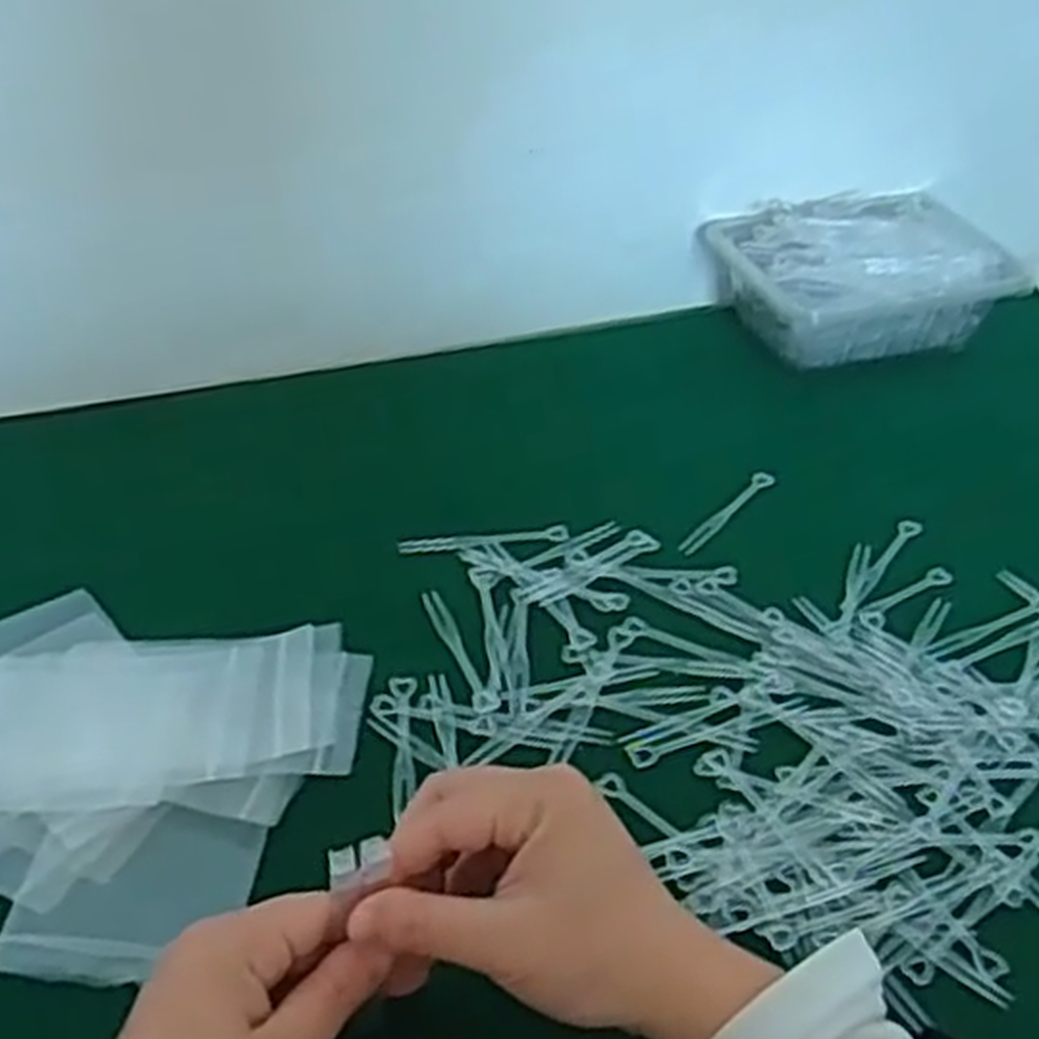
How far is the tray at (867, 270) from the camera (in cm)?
80.6
